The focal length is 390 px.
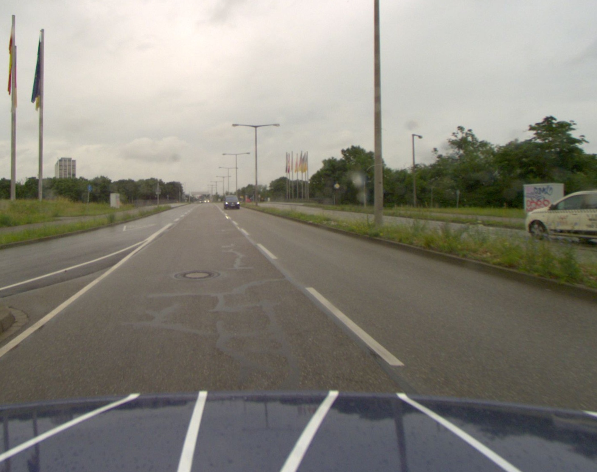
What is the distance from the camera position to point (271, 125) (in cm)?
4598

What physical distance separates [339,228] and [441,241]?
238 inches

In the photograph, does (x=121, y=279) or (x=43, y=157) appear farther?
(x=43, y=157)

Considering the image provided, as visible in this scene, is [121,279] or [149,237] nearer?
[121,279]

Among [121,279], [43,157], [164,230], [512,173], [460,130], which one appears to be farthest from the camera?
[460,130]

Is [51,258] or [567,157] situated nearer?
[51,258]

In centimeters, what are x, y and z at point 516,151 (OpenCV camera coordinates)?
(2321, -978, 4992)

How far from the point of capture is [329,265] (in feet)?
31.9

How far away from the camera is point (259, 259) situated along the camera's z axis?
10.5m

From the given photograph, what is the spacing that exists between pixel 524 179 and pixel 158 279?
49.4 meters

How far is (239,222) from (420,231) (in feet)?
49.2

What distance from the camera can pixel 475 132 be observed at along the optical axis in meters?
69.4

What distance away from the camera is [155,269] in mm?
8747

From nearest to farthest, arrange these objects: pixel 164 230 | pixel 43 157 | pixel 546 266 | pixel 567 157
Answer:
pixel 546 266, pixel 164 230, pixel 43 157, pixel 567 157

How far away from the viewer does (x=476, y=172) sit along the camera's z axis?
56.1 m

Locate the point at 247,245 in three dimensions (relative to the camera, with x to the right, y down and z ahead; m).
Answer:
(-1.86, 0.33, 13.21)

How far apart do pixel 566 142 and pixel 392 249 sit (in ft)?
143

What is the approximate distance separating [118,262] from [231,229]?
10.4 metres

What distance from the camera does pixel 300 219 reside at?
74.7ft

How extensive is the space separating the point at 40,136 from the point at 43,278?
133 ft

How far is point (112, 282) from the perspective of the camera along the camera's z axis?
24.3 feet

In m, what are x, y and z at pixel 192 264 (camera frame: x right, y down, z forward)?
(-2.69, 0.72, 9.36)

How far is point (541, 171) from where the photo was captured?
4656 centimetres
